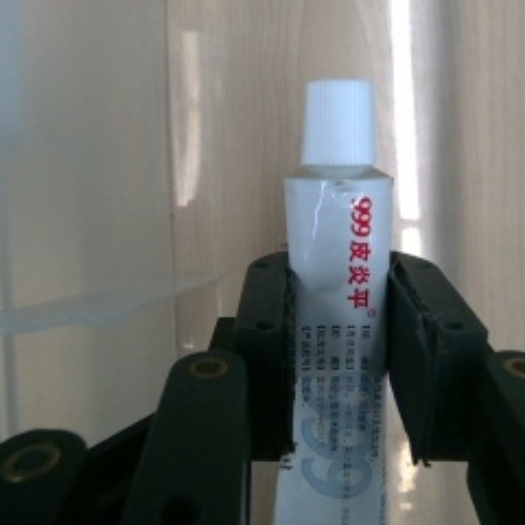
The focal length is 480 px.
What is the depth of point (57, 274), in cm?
15.7
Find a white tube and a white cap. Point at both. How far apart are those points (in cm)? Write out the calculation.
White tube: at (340, 191), depth ≈ 9.0 cm
White cap: at (340, 99), depth ≈ 9.4 cm
Difference in the image plane ≈ 1.9 cm
Depth difference = 9.4 - 9.0 = 0.4 cm
Distance = √(difference in the image plane² + depth difference²) = √(1.9² + 0.4²) = 1.9 cm
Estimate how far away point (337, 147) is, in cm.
9.6
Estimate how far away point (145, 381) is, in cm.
15.9
